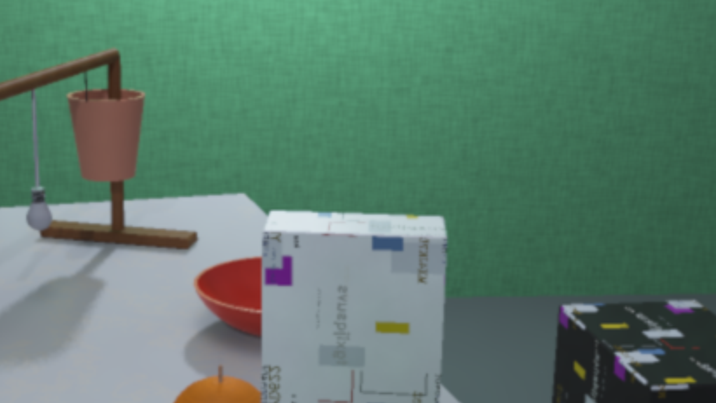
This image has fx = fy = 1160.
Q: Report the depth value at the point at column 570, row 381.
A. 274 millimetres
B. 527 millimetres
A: B
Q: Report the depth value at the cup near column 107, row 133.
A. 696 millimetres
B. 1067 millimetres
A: B
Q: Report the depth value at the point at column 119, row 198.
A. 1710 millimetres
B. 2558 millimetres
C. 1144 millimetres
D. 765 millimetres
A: C
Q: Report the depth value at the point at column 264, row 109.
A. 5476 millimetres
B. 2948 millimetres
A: B
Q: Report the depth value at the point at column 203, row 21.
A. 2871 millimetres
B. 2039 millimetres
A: A
